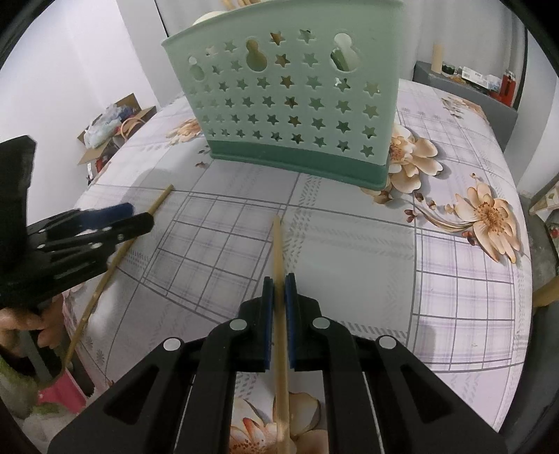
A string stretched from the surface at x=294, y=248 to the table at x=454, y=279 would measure 11.8 centimeters.
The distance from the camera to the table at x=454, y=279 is 10.7 centimeters.
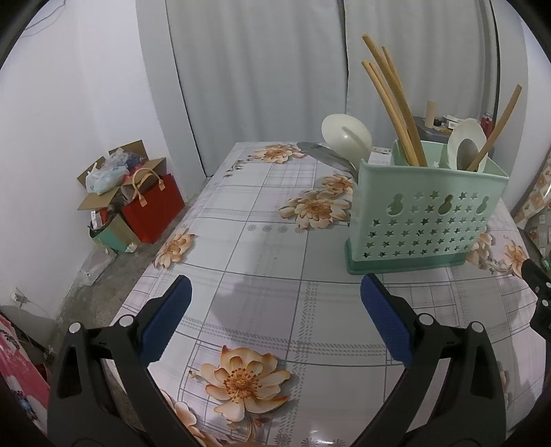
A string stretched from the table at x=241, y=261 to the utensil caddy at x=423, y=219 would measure 22.7 centimeters.
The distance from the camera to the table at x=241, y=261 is 27.8 centimeters.
